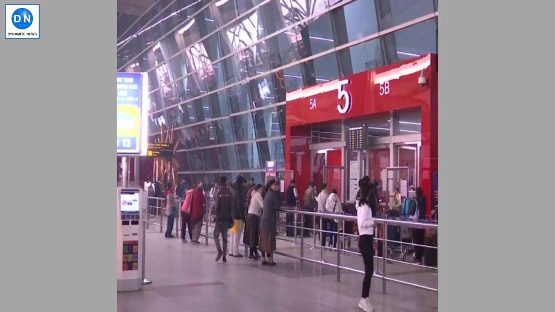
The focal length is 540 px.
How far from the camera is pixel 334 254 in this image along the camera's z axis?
467 inches

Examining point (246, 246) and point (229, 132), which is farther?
point (229, 132)

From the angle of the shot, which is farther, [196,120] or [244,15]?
[196,120]

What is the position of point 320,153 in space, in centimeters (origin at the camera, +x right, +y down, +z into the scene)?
(127, -6, 1619)

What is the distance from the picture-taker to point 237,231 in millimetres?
11852

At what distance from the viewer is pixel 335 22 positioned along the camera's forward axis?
16.2 metres

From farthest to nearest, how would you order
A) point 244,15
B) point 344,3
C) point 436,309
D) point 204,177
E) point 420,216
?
point 204,177 > point 244,15 > point 344,3 > point 420,216 > point 436,309

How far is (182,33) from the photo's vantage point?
28.5m

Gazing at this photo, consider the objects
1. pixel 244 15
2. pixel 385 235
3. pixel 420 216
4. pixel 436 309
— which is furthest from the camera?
pixel 244 15

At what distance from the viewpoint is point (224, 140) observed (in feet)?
80.5

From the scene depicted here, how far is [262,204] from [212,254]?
1888mm

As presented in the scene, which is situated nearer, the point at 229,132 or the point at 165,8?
the point at 229,132

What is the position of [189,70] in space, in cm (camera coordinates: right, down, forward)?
(-450, -435, 2775)

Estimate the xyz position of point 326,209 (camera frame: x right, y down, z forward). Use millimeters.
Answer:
(1180, 1287, 13094)

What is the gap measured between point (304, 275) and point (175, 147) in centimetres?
2103

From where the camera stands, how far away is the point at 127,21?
34.4 meters

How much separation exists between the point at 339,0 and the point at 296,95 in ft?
9.96

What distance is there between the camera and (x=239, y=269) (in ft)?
32.7

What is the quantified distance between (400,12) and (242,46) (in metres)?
9.78

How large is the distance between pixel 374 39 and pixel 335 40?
75.1 inches

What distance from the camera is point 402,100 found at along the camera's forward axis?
1173 cm

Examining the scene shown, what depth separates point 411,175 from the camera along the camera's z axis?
496 inches

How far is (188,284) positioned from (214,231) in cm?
259
